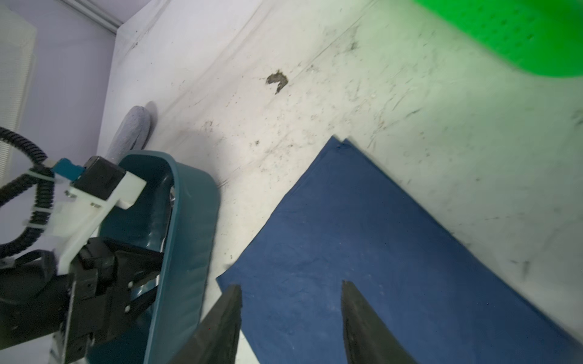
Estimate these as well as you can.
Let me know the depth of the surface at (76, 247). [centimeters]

approx. 17.1 centimetres

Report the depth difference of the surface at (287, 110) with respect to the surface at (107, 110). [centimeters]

approx. -26.5 centimetres

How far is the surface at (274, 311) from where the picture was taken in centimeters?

approx. 19.8 centimetres

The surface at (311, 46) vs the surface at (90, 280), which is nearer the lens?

the surface at (90, 280)

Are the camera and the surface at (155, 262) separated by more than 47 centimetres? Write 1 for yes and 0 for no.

0

